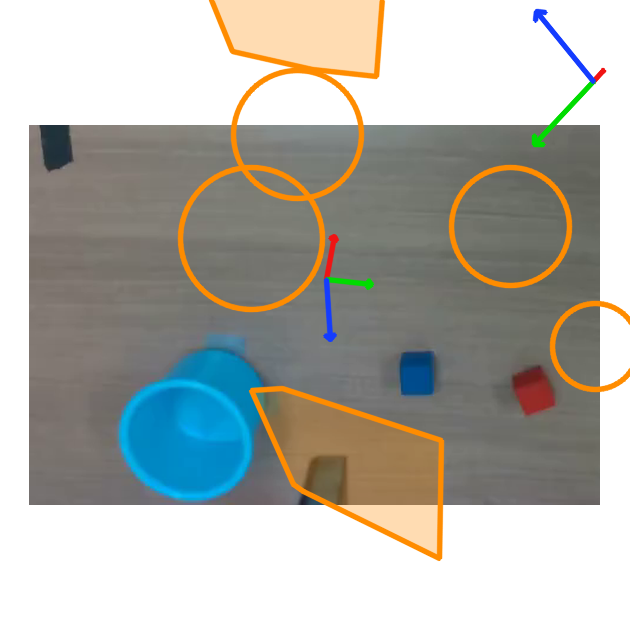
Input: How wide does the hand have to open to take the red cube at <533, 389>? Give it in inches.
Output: 1.2 inches
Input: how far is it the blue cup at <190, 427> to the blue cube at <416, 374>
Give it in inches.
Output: 7.9 inches
